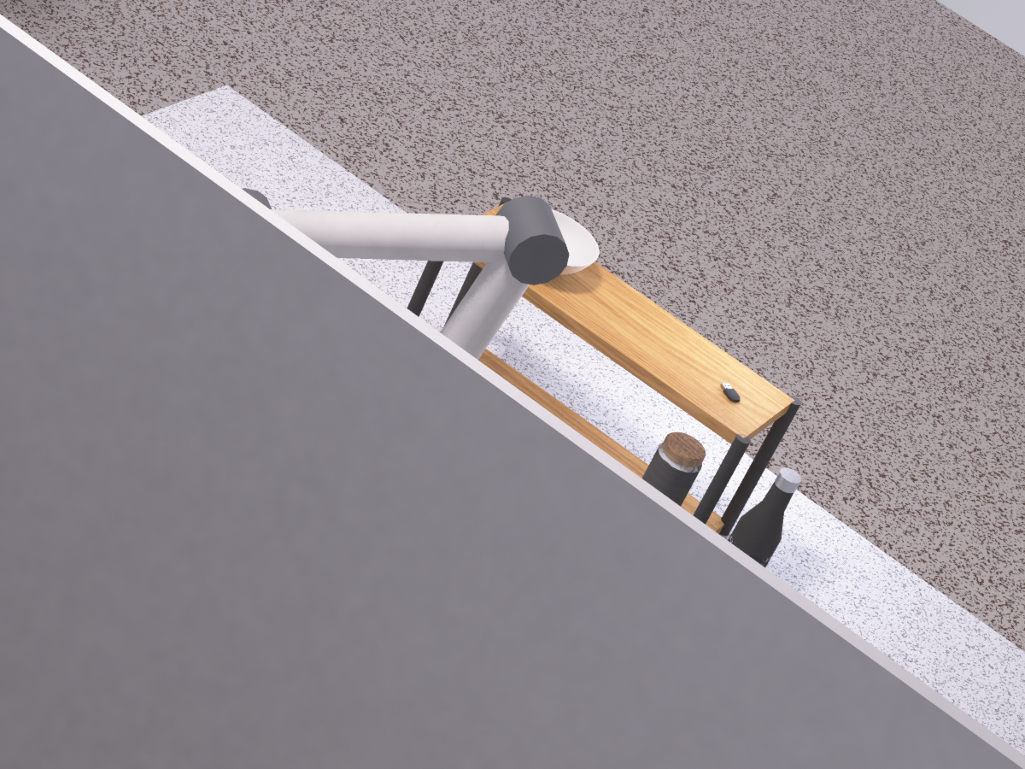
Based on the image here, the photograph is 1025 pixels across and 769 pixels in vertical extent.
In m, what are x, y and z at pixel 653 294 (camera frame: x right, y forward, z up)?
(0.302, 5.751, 0.194)

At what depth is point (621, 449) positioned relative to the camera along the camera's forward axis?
371.7 cm

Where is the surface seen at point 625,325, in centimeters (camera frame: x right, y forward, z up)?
(15.0, 354.7, 7.8)

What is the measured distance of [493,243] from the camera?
337.2cm

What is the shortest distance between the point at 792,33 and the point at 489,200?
1.655m

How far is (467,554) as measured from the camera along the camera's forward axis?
2781 millimetres

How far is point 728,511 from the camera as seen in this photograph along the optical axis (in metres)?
3.658

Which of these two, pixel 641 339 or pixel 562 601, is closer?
pixel 562 601

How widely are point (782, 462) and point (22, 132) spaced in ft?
9.016

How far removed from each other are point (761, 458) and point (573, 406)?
0.320 meters

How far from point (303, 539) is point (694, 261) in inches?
123.62

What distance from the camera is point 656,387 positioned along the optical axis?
3.478 m

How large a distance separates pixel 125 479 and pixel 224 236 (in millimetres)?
345

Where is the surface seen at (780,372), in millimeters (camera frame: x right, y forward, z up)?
(570, 5691, 25)

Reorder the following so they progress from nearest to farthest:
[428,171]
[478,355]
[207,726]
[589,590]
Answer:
1. [589,590]
2. [207,726]
3. [478,355]
4. [428,171]

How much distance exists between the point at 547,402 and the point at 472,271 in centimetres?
21.1

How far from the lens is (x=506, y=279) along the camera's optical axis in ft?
11.120

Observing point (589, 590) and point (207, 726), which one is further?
point (207, 726)

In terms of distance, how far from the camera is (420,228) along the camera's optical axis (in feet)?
11.116

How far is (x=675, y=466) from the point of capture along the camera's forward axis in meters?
3.521

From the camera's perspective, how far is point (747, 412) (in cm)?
349.0

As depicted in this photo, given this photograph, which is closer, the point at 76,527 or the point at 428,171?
the point at 76,527

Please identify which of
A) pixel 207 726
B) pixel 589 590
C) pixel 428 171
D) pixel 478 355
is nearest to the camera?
pixel 589 590
